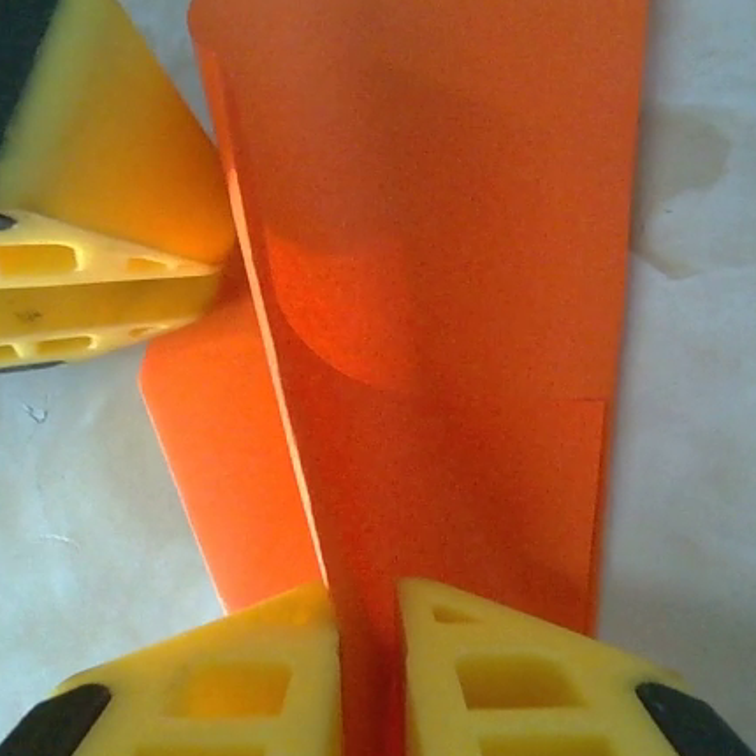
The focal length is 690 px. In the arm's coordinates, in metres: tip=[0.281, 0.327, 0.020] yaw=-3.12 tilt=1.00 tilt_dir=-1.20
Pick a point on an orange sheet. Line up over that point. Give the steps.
Orange sheet: at (428, 125)
Spot straight below the gripper: (375, 613)
Error right in the image: about 0.010 m
Error up in the image: about 0.086 m
Image right, in the arm's axes = (cos(yaw), sin(yaw)) = (cos(-3.12), sin(-3.12)) = (-1.000, -0.022)
Image up, in the arm's axes = (-sin(yaw), cos(yaw)) = (0.022, -1.000)
Move = error right * image right + error up * image up = 0.010 * (-1.000, -0.022) + 0.086 * (0.022, -1.000) = (-0.008, -0.086) m
Goal = tip + move = (0.281, 0.327) + (-0.008, -0.086) = (0.273, 0.241) m
Length of the move = sqrt((-0.008)^2 + (-0.086)^2) = 0.086 m
Lined up to begin with (within 0.02 m)? 0.086 >= 0.02, so no
